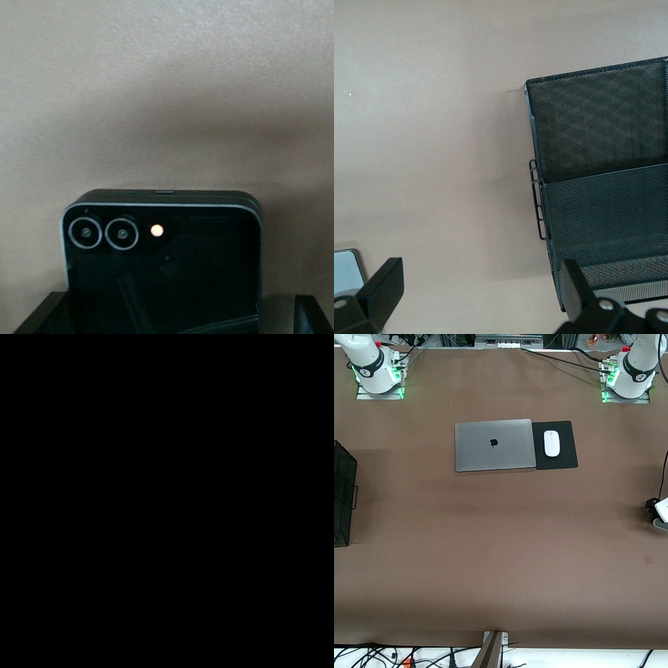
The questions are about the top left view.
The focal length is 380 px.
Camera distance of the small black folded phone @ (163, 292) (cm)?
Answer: 13.7 cm
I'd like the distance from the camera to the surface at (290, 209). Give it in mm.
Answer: 135 mm
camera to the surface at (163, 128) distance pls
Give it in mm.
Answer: 137 mm
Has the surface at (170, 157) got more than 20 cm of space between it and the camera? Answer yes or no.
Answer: no
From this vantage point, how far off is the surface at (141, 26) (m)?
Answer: 0.130 m
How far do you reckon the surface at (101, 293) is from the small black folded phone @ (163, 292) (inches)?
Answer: 0.9 in
